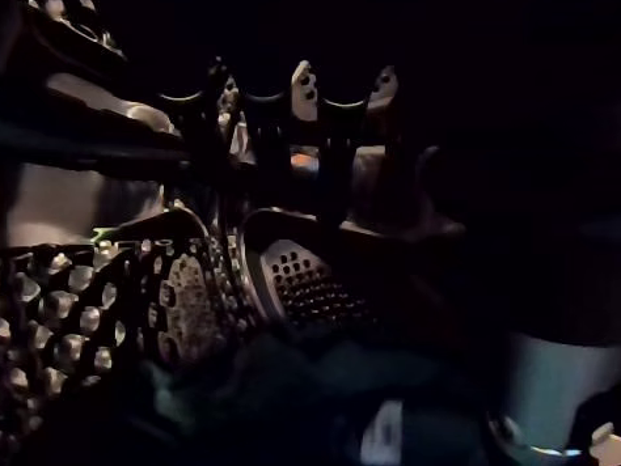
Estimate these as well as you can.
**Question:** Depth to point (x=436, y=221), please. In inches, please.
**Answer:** 5.5 in

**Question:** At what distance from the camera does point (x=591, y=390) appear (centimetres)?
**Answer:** 15.0 cm

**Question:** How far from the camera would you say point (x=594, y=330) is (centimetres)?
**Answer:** 10.4 cm

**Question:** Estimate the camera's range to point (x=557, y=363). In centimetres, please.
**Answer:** 14.0 cm

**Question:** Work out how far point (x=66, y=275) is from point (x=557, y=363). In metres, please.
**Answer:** 0.351 m

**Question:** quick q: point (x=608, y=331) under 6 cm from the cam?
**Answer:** no

